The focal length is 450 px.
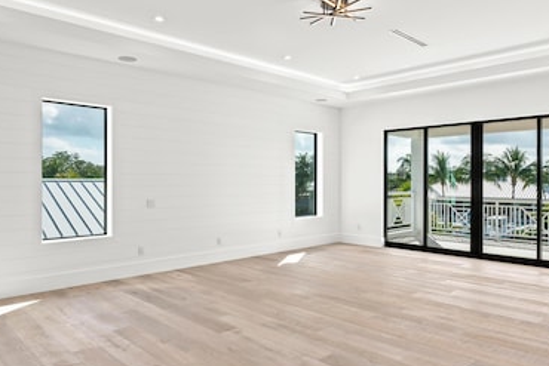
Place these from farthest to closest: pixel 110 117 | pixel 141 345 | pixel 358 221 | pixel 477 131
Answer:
pixel 358 221 → pixel 477 131 → pixel 110 117 → pixel 141 345

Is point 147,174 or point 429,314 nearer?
point 429,314

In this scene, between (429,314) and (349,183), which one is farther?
(349,183)

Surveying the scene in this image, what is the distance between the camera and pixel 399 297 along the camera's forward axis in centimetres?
489

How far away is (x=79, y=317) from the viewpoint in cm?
409

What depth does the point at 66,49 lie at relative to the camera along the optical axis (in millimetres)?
5044

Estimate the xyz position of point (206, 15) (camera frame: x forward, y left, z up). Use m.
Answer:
(4.68, 0.71, 1.75)

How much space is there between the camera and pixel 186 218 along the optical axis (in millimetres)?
6492

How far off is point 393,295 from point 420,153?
12.6 feet

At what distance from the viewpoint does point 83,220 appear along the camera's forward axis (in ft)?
18.4

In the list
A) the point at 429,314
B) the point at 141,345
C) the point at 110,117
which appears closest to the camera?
the point at 141,345

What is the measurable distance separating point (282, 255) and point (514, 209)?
147 inches

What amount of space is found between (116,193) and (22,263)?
1335 millimetres

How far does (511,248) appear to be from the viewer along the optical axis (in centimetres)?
728

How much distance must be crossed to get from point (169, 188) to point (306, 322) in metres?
3.11

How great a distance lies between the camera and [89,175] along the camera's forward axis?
5.65 metres

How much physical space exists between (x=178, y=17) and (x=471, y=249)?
18.8 ft

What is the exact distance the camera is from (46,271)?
5.11m

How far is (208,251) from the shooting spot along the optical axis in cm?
675

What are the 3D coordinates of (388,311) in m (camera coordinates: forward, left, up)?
(4.34, -1.08, -1.23)

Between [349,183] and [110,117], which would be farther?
[349,183]

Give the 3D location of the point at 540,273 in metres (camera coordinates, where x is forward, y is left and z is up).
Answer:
(6.15, -3.57, -1.21)

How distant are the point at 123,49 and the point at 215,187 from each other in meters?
2.53
